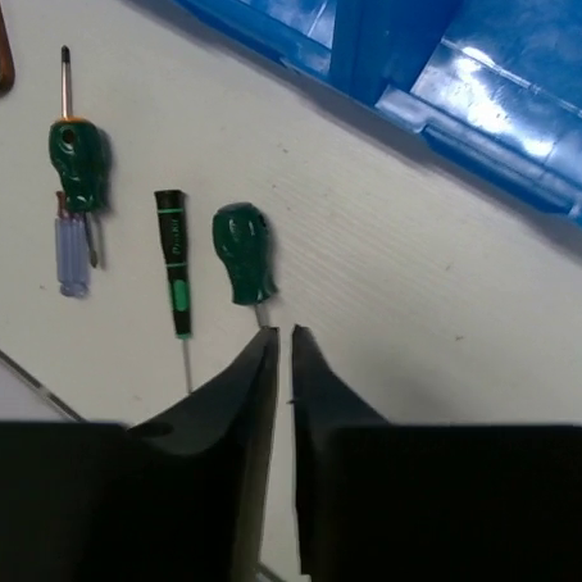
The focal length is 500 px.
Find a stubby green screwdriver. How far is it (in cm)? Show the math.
Location: (239, 223)
Endpoints: (236, 204), (251, 306)
Size in pixels = √((251 - 236)² + (306 - 204)²) = 103 px
Physical size ≈ 6.0 cm
Distance from the camera = focal length · physical size / size in pixels = 500 · 6.0 / 103 = 29.1 cm
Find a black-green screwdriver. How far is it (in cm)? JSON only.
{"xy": [168, 200], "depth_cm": 31.7}
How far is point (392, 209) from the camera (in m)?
0.29
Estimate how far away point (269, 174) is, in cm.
31.1
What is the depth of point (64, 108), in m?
0.34
